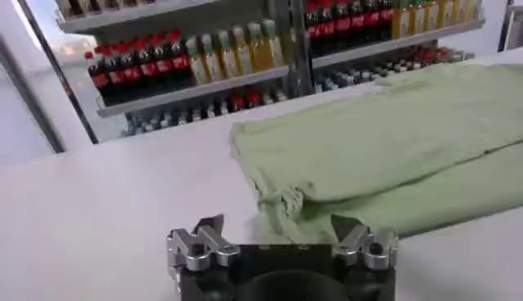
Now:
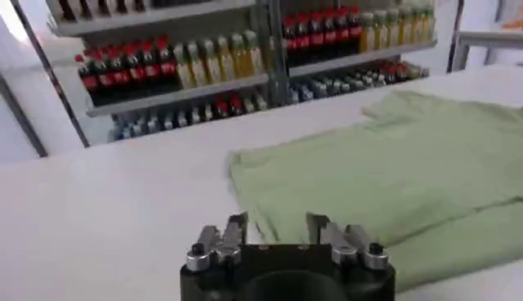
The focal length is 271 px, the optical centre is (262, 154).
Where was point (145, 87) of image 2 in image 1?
[156, 83]
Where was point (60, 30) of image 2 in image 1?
[67, 26]
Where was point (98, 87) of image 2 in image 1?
[108, 85]
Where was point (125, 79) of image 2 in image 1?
[136, 76]
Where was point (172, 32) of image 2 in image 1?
[185, 25]
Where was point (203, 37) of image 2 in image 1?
[218, 28]
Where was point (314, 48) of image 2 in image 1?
[339, 35]
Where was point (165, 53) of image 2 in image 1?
[177, 46]
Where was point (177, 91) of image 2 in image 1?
[191, 87]
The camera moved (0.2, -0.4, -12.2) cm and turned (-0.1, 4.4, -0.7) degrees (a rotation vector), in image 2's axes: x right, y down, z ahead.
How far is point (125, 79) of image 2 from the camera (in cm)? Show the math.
Same point in image 1: (136, 76)
Lens distortion: small
With the camera's turn undone = (136, 76) rotated by (0.1, -4.4, 0.7) degrees = (111, 71)
Disparity in x = 111 - 125 = -14 px
Pixels from centre = 111 - 262 = -151 px
Depth = (focal length × move right - pixels from centre × move ahead) / disparity = (271 × 0.2 - (-151) × (-12.2)) / (-14) = (54.2 - 1842.2) / (-14) = -1788 / (-14) = 127.7 cm
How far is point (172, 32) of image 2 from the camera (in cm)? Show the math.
Same point in image 1: (185, 25)
Lens distortion: small
With the camera's turn undone = (185, 25) rotated by (0.1, -4.4, 0.7) degrees = (164, 20)
Disparity in y = 20 - 32 = -12 px
Pixels from centre = 20 - 154 = -134 px
Depth = (focal length × move down - pixels from centre × move ahead) / disparity = (271 × (-0.4) - (-134) × (-12.2)) / (-12) = (-108.4 - 1634.8) / (-12) = -1743.2 / (-12) = 145.3 cm
